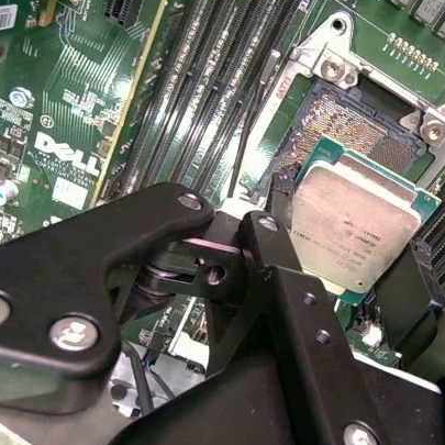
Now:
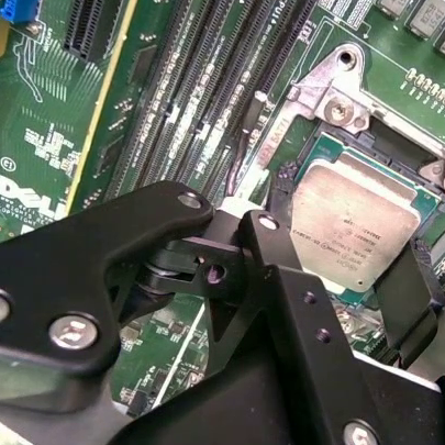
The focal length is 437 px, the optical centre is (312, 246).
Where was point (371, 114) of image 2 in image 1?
[359, 72]
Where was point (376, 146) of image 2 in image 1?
[363, 100]
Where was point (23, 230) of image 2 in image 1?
[57, 182]
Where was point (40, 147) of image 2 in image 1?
[75, 106]
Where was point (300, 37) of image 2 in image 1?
[300, 7]
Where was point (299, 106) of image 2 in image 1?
[299, 65]
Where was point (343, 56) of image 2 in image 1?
[335, 23]
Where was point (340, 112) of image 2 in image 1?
[333, 70]
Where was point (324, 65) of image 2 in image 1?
[320, 30]
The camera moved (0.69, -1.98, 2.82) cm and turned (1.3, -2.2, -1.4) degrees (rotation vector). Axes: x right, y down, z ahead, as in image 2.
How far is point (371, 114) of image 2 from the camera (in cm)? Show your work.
Same point in image 1: (359, 72)
Lens distortion: small
Without the rotation = (359, 72) rotated by (-1.3, 2.2, 1.4) degrees = (380, 84)
Shift in y = 84 - 114 = -30 px
Pixels from centre = 84 - 246 = -162 px
Depth = (focal length · move down - pixels from centre · move ahead) / shift = (437 · (-1.98) - (-162) · 2.82) / (-30) = (-865.26 - (-456.84)) / (-30) = -408.42 / (-30) = 13.6 cm
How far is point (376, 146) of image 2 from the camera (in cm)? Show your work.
Same point in image 1: (363, 100)
Lens distortion: small
Without the rotation = (363, 100) rotated by (-1.3, 2.2, 1.4) degrees = (383, 112)
Shift in y = 112 - 146 = -34 px
Pixels from centre = 112 - 246 = -134 px
Depth = (focal length · move down - pixels from centre · move ahead) / shift = (437 · (-1.98) - (-134) · 2.82) / (-34) = (-865.26 - (-377.88)) / (-34) = -487.38 / (-34) = 14.3 cm
